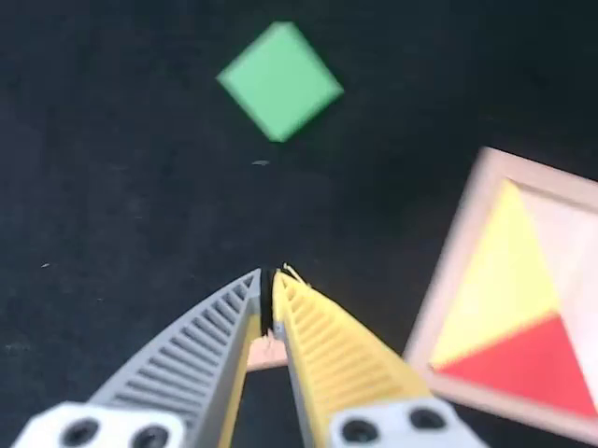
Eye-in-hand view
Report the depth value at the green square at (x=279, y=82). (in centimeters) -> About 17.4 centimeters.
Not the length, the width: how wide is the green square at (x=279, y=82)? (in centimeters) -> About 3.8 centimeters.
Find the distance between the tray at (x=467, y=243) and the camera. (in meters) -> About 0.195 meters.
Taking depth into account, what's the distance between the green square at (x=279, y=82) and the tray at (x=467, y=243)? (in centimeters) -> About 11.1 centimeters.
